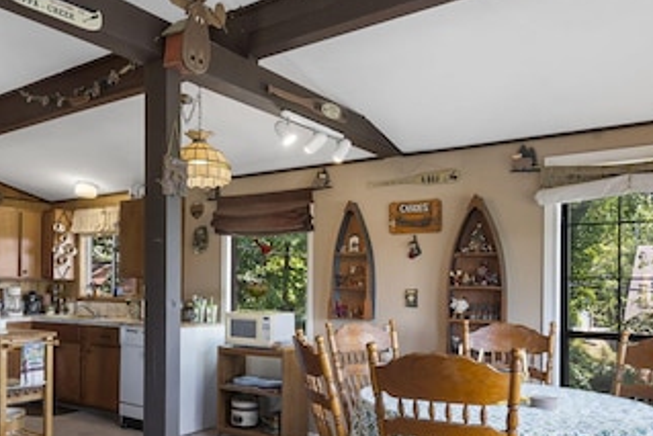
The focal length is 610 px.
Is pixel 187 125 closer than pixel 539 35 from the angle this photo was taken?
No

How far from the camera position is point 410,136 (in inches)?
179

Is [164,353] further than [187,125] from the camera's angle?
No

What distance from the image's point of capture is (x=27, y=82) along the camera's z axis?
4.10 meters

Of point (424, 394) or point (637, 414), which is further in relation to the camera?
point (637, 414)

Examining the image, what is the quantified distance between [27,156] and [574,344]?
16.1 ft

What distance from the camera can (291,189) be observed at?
5383mm

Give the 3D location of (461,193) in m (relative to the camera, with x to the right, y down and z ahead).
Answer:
(0.93, -0.15, 4.66)

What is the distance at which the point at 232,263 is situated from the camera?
5.72 metres

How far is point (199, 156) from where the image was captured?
325 centimetres

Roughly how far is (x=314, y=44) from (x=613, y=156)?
2073mm

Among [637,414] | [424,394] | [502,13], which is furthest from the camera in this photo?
[502,13]

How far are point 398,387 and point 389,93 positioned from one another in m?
2.21

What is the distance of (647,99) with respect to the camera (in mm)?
3851

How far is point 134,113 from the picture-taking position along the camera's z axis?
4.56 m

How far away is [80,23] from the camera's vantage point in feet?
7.76

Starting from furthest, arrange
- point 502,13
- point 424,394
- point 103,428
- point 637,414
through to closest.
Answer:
point 103,428, point 502,13, point 637,414, point 424,394

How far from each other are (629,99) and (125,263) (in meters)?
4.23

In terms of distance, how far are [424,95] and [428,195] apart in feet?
3.38

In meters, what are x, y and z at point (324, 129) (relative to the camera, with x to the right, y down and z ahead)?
(-0.04, -0.52, 3.85)

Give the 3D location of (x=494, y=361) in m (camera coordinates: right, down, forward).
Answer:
(0.95, 0.85, 3.72)

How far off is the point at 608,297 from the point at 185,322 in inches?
127

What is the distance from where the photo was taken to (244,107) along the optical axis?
435 cm
